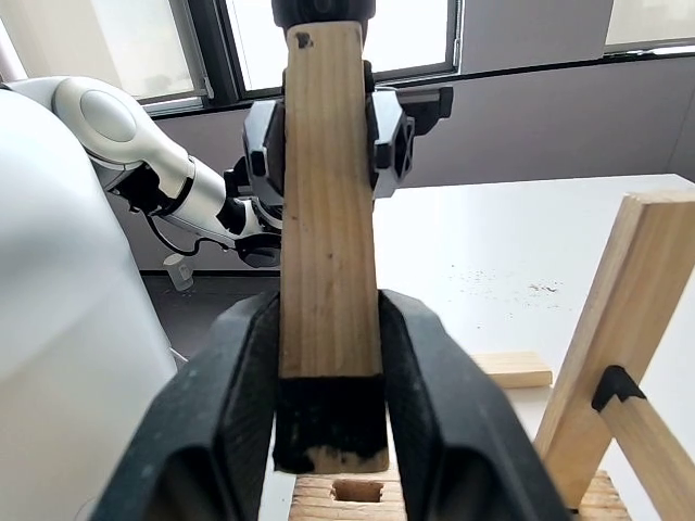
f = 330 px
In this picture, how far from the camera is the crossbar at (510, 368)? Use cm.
34.4 centimeters
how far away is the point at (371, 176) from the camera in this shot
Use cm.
10.8 centimeters
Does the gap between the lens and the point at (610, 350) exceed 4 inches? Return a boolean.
true
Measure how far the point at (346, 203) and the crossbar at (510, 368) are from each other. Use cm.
31.7 centimeters
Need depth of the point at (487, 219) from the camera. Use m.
0.653 meters
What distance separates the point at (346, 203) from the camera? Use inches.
4.2 inches
